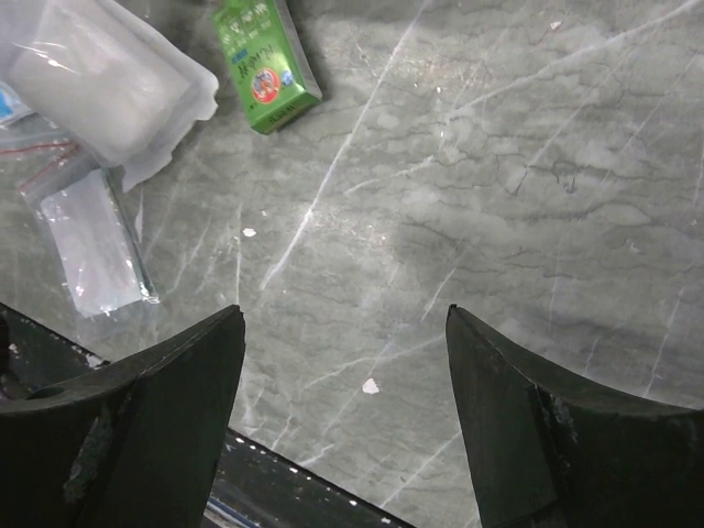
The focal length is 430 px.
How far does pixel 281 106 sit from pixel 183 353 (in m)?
0.13

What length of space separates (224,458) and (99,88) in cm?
23.4

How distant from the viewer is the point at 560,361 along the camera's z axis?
7.28 inches

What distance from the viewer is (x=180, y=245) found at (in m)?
0.26

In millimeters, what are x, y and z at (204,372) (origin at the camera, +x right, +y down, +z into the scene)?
(-40, 28, 110)

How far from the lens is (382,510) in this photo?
24.4 cm

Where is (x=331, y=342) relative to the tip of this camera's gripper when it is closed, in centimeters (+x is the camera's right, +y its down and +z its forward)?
(-1.0, 2.5, 8.3)

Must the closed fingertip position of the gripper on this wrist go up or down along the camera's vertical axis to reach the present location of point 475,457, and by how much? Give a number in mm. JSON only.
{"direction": "down", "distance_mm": 32}

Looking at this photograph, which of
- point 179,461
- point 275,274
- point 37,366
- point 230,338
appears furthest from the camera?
point 37,366

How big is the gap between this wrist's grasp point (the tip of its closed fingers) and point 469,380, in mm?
49

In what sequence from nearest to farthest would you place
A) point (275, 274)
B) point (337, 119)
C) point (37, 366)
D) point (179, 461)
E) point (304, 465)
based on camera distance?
point (179, 461), point (337, 119), point (275, 274), point (304, 465), point (37, 366)

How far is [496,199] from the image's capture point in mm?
182

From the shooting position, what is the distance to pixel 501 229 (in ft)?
0.60

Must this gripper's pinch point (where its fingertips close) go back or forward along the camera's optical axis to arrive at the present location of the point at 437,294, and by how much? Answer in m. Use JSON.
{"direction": "forward", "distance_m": 0.053}

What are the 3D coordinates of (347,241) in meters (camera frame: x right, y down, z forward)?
(-0.007, -0.010, 0.215)

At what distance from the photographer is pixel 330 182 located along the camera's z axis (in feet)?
0.70

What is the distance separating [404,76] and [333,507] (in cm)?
24.1

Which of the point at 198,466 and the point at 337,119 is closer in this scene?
the point at 198,466

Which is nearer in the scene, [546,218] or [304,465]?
[546,218]

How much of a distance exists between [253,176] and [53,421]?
186 mm

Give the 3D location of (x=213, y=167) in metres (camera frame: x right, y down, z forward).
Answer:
(-0.081, -0.052, 0.240)

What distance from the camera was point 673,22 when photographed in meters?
0.14

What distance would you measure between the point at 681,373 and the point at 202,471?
17.5cm

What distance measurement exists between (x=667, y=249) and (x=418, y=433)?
0.462 ft

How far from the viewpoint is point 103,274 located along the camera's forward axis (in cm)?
28.9

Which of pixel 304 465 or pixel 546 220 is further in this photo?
pixel 304 465

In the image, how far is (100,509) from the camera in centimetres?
7.1
